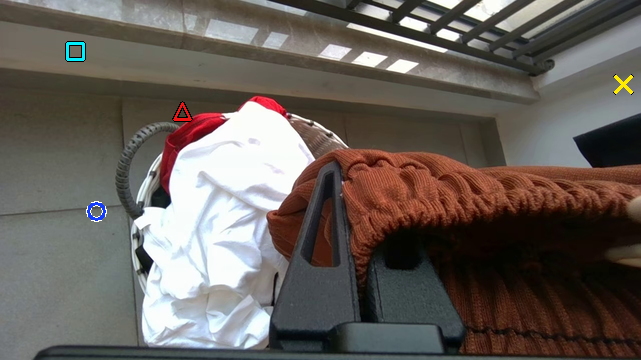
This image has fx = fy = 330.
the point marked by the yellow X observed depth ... 100 cm
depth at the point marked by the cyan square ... 57 cm
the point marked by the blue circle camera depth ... 70 cm
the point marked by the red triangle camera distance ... 83 cm
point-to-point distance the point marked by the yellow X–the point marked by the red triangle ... 131 cm
